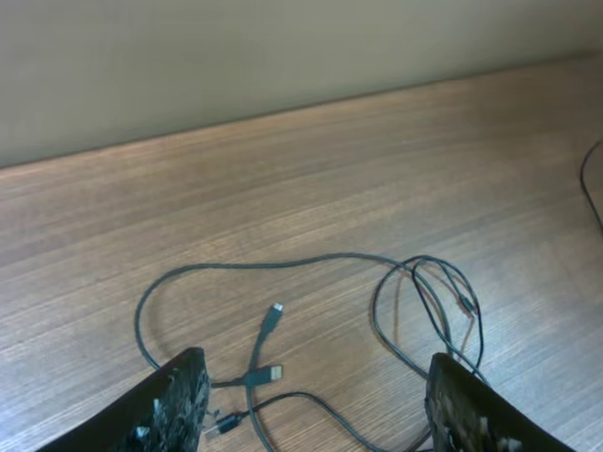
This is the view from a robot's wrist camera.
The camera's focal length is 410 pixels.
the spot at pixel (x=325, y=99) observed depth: 21.9 inches
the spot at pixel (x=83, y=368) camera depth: 13.9 inches
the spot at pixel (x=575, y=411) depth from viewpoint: 17.0 inches
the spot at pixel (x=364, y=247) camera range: 18.4 inches
